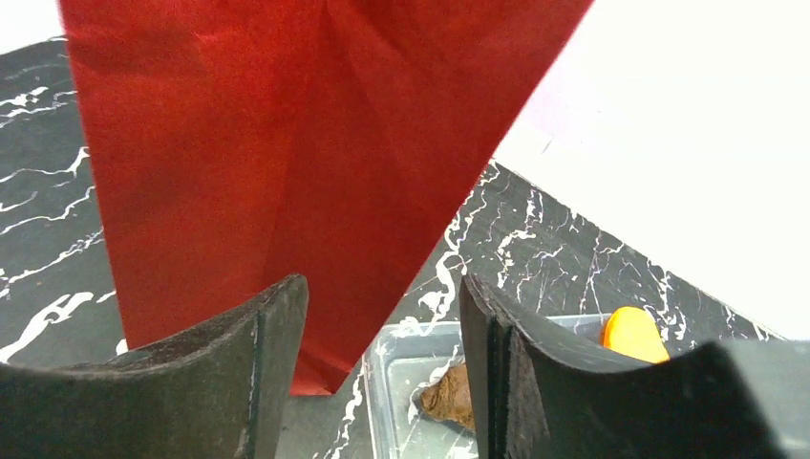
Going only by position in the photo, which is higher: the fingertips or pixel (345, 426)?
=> the fingertips
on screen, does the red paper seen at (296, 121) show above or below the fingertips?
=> above
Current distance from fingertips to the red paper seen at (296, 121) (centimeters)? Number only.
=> 6
